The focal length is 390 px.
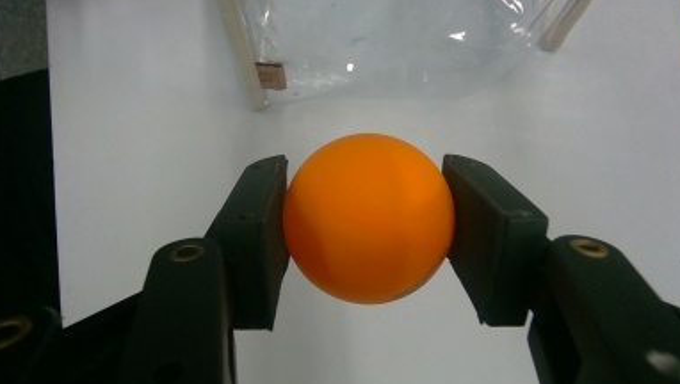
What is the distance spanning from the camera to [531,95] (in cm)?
28.9

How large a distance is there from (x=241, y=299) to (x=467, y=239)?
0.053 meters

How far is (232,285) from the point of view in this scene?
78 mm

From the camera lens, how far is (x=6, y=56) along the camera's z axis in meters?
1.050

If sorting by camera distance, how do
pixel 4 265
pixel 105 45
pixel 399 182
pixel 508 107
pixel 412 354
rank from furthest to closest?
pixel 4 265 > pixel 105 45 > pixel 508 107 > pixel 412 354 > pixel 399 182

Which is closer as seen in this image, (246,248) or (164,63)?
(246,248)

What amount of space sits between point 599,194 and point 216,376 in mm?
305

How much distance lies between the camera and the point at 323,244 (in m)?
0.089

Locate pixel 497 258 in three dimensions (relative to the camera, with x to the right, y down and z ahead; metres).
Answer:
(0.032, 0.013, 0.077)

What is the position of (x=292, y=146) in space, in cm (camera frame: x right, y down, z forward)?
(-3.6, -3.4, 29.2)

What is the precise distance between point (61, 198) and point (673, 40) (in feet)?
1.574

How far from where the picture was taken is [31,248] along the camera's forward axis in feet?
1.259

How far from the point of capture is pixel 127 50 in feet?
1.020

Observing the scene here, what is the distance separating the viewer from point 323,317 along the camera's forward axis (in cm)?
27.4

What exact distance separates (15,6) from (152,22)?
1137 mm

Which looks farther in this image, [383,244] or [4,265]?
[4,265]

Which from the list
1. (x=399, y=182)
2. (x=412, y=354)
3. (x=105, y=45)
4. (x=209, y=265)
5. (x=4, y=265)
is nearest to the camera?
(x=209, y=265)

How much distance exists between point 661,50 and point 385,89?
208 mm

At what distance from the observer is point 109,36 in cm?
31.4

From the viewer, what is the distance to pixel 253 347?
10.74 inches

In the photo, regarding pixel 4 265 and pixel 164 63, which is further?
pixel 4 265

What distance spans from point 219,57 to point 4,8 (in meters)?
1.214

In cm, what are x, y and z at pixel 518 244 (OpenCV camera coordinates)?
(3.5, 1.0, 7.6)
